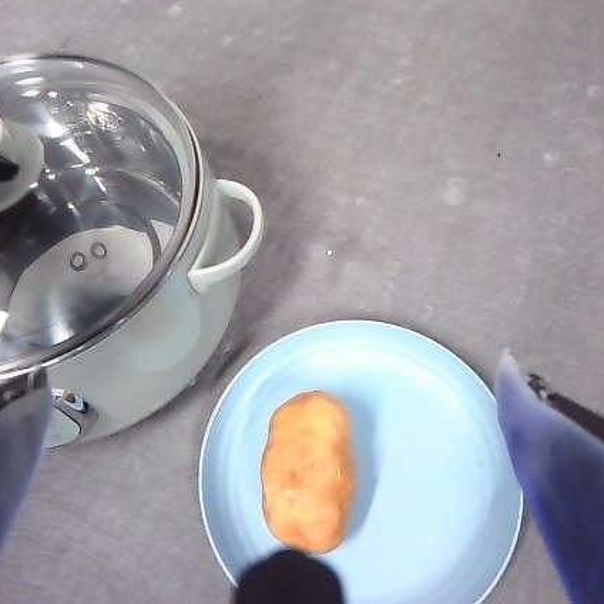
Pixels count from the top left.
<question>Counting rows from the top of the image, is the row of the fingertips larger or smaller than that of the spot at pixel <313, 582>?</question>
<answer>smaller</answer>
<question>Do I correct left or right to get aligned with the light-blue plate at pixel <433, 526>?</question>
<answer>right</answer>
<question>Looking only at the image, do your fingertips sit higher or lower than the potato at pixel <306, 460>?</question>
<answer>higher</answer>
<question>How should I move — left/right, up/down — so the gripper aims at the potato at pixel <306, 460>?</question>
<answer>1.7 cm to the right; 17.3 cm down</answer>
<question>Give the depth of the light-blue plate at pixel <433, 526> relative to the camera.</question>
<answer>9.8 cm</answer>
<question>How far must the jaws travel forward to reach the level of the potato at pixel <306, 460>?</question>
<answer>19.2 cm</answer>
